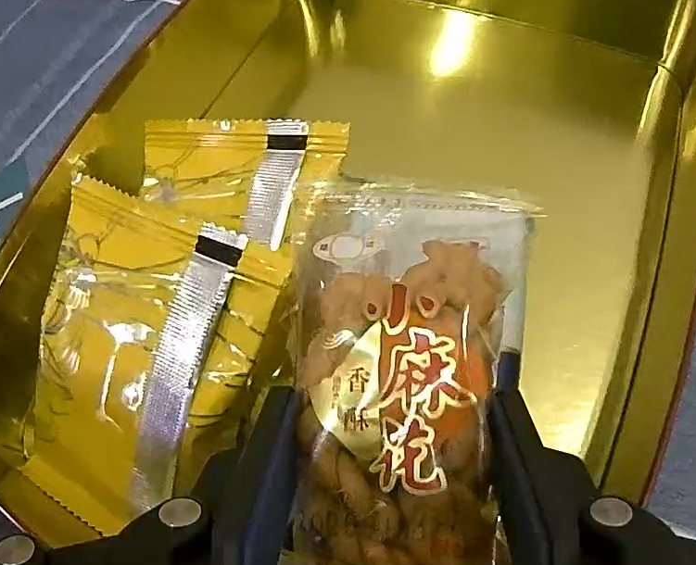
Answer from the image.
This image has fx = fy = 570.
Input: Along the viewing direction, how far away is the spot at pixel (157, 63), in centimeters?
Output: 18.0 cm
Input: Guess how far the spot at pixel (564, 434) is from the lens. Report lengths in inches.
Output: 5.8 in
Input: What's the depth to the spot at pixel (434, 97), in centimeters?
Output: 20.4 cm
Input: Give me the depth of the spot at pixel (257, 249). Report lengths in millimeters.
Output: 131 mm
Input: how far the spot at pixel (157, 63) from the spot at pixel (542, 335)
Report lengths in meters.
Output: 0.155 m
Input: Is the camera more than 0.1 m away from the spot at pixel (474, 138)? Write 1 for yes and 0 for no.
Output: 1
